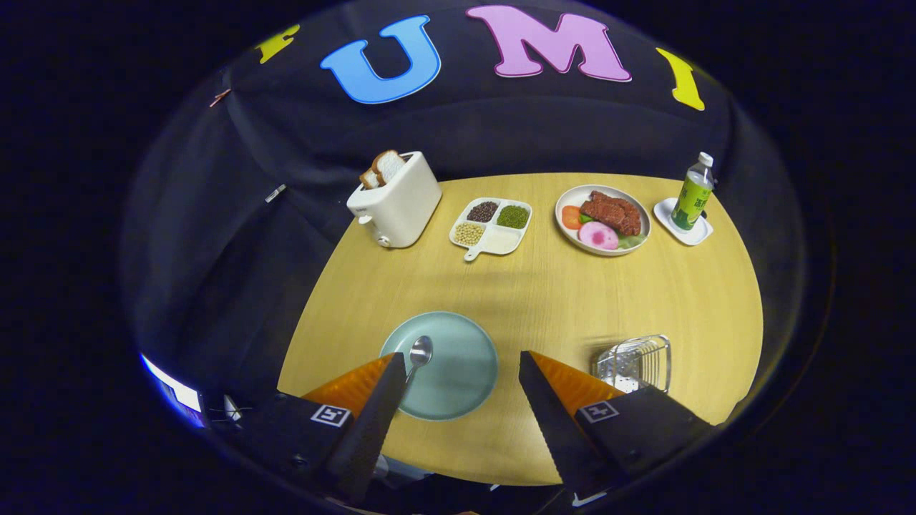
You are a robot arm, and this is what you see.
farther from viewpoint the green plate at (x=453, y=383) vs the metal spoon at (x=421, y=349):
the metal spoon
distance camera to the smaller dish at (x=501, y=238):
47 centimetres
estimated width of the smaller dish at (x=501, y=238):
17 centimetres
